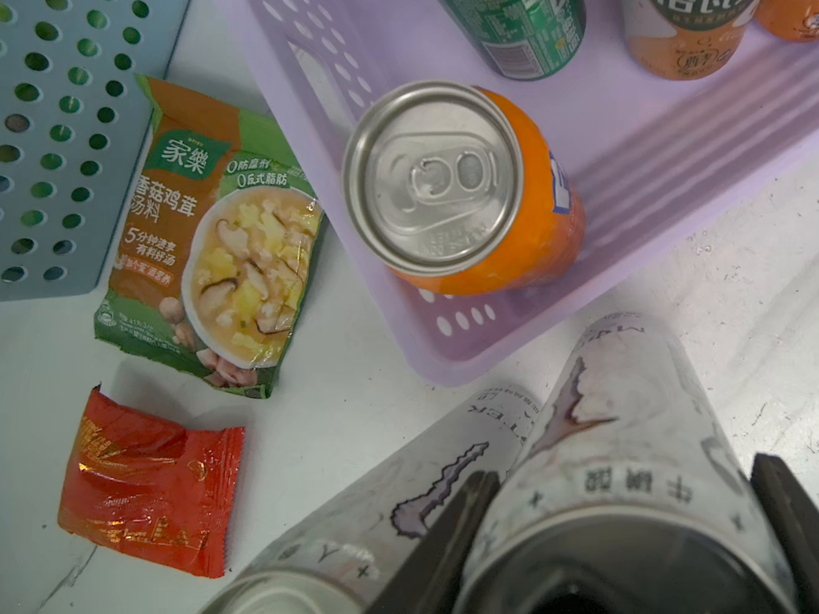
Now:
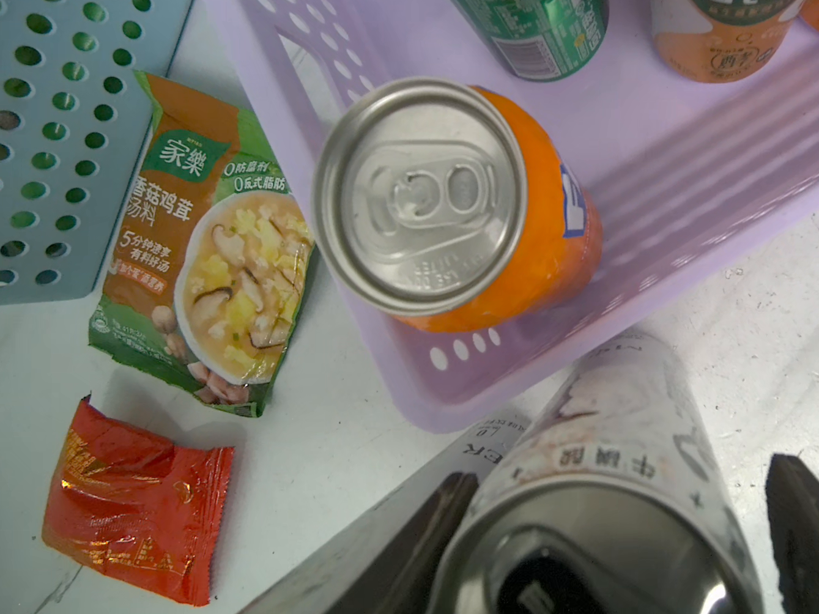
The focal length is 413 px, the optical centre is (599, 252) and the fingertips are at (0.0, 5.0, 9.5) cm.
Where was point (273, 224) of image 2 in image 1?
[276, 217]
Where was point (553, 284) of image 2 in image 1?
[544, 256]
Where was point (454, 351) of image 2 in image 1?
[457, 321]
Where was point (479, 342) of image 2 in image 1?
[477, 316]
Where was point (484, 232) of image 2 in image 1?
[488, 207]
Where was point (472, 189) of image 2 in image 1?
[477, 171]
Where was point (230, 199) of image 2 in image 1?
[234, 195]
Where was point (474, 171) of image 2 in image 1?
[479, 157]
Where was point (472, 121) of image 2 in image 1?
[475, 115]
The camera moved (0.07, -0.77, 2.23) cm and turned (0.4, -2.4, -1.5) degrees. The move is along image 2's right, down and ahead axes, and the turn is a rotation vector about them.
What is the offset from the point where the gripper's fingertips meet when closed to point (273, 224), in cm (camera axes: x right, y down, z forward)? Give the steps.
Match in image 1: (276, 217)
Lens distortion: small
Without the rotation = (276, 217) rotated by (-0.4, 2.4, 1.5) degrees = (304, 213)
Parallax in x = 304 − 273 = 31 px
Pixels from centre = 304 − 599 = -295 px
Depth = (focal length × move right − pixels from centre × move ahead) / parallax = (413 × 0.07 − (-295) × 2.23) / 31 = (28.91 − (-657.85)) / 31 = 686.76 / 31 = 22.2 cm
Right of the camera ≈ -17.7 cm
Down from the camera ≈ -1.4 cm
Offset = (right, down, depth) − fingertips = (-17.7, -1.4, 22.2) − (0.0, 5.0, 9.5) = (-17.7, -6.4, 12.7) cm
Between the fingers? no
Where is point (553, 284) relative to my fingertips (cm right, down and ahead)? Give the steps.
Match in image 1: (544, 256)
Lens distortion: small
Without the rotation = (544, 256) rotated by (-0.4, 2.4, 1.5) degrees = (561, 258)
Parallax in y = 258 − 284 = -26 px
Pixels from centre = 258 − 252 = 6 px
Depth = (focal length × move down − pixels from centre × move ahead) / parallax = (413 × (-0.77) − 6 × 2.23) / (-26) = (-318.01 − 13.38) / (-26) = -331.39 / (-26) = 12.7 cm
Right of the camera = (x − centre x) × depth / focal length = (553 − 599) × 12.7 / 413 = -1.4 cm
Down from the camera = (y − centre y) × depth / focal length = (284 − 252) × 12.7 / 413 = 1.0 cm
Offset = (right, down, depth) − fingertips = (-1.4, 1.0, 12.7) − (0.0, 5.0, 9.5) = (-1.4, -4.0, 3.2) cm
Between the fingers? no
